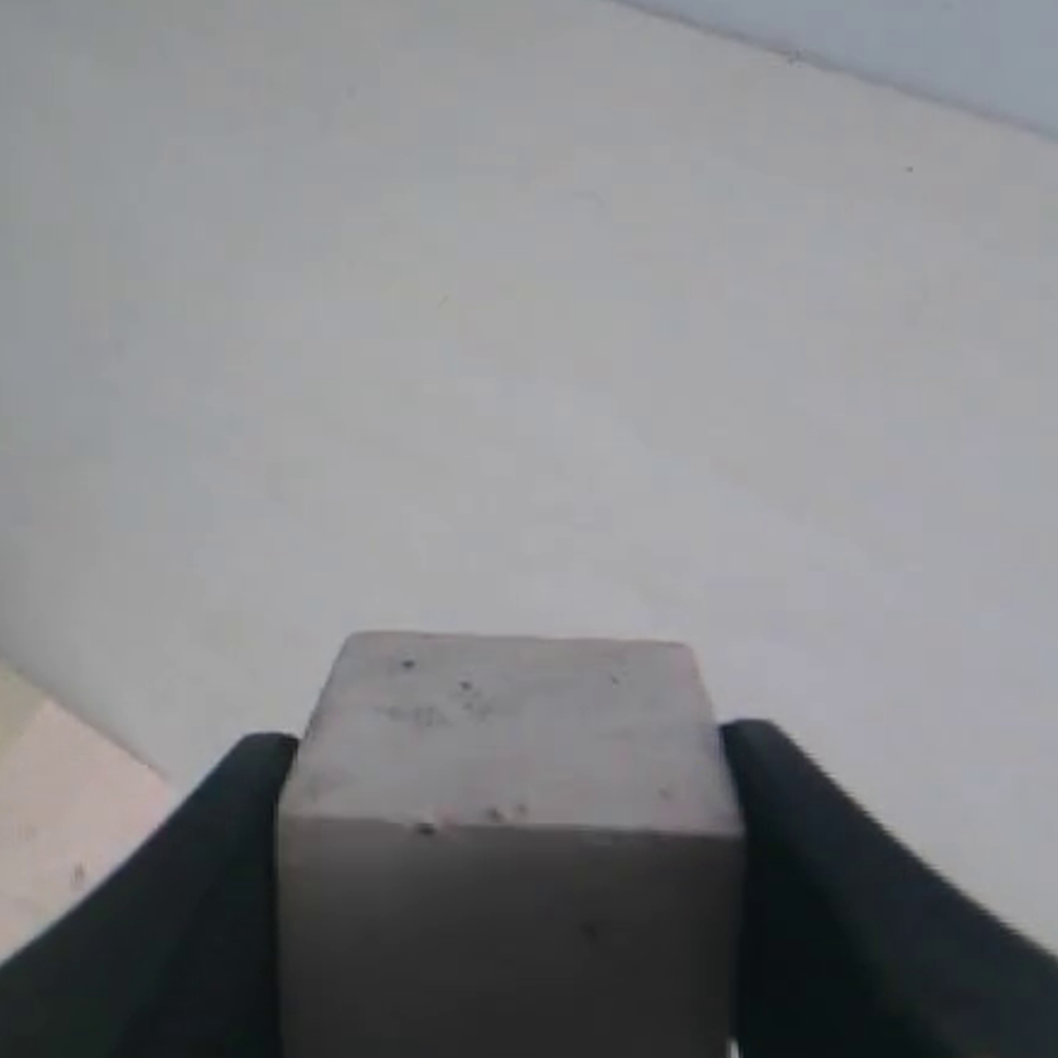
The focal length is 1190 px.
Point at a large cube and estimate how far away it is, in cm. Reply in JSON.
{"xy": [514, 834], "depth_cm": 9.3}
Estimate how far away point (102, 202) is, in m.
0.452
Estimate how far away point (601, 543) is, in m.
0.352
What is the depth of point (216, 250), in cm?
43.2
